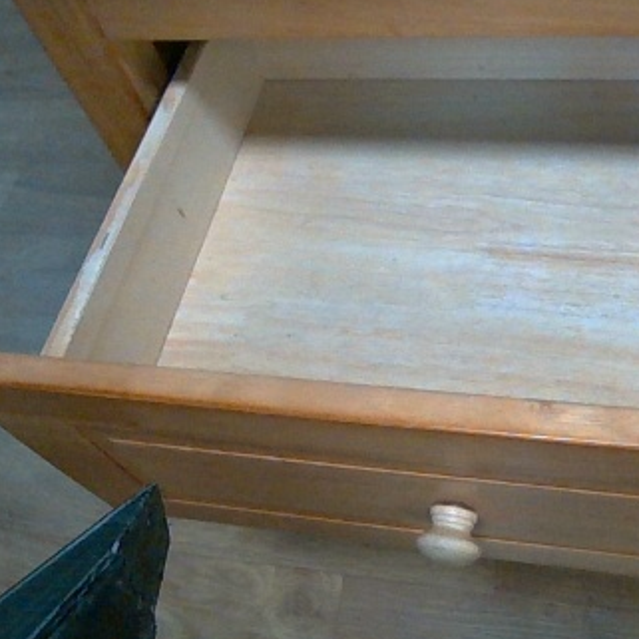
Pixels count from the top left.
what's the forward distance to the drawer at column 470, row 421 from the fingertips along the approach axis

11.5 cm.

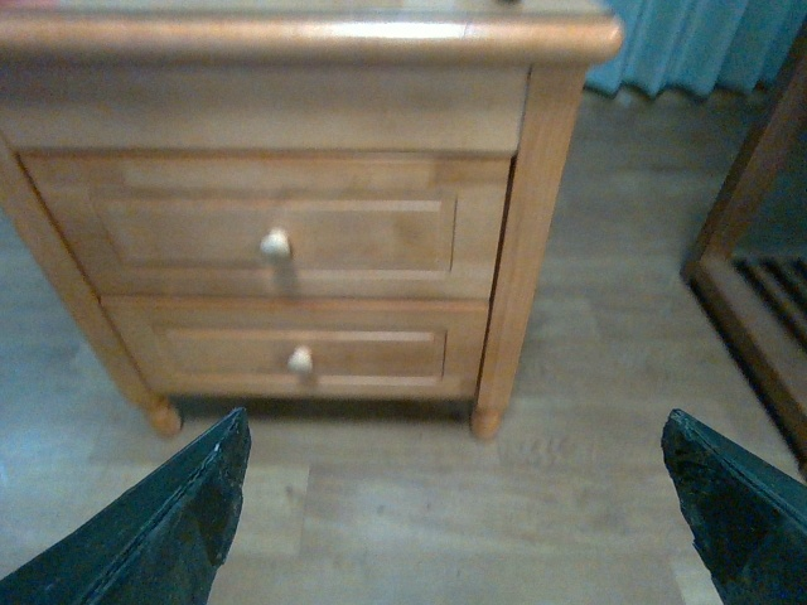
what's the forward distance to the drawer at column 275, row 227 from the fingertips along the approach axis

31.9 cm.

